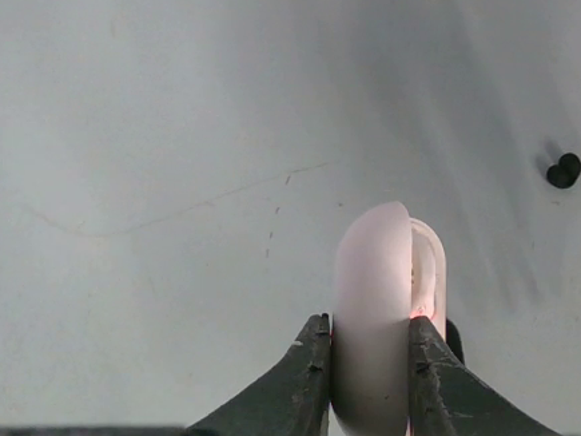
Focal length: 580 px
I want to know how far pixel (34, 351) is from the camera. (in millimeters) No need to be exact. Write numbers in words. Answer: three hundred eleven millimetres
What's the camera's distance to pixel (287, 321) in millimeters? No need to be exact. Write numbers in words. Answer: three hundred forty millimetres
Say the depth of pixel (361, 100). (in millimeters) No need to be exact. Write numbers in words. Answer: three hundred seventy millimetres
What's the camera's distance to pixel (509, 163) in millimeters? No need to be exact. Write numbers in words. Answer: three hundred eighty-seven millimetres
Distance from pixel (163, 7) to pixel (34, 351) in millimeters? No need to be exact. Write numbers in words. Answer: two hundred two millimetres
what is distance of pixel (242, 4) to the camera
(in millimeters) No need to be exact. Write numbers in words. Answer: three hundred sixty-four millimetres
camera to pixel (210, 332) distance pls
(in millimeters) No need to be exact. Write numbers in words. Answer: three hundred thirty millimetres
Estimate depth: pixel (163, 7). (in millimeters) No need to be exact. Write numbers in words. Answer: three hundred fifty-three millimetres
